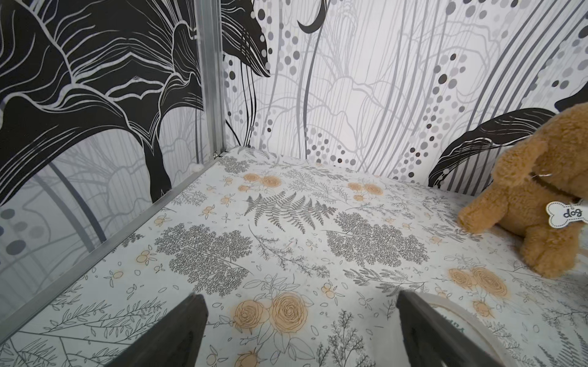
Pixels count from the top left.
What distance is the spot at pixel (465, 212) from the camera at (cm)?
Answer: 36.9 cm
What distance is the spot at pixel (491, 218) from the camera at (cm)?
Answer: 34.9 cm
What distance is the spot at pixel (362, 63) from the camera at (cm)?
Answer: 41.3 cm
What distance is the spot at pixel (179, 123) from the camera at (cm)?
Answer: 41.0 cm
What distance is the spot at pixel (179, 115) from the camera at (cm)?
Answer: 40.4 cm
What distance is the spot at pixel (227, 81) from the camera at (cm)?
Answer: 47.3 cm
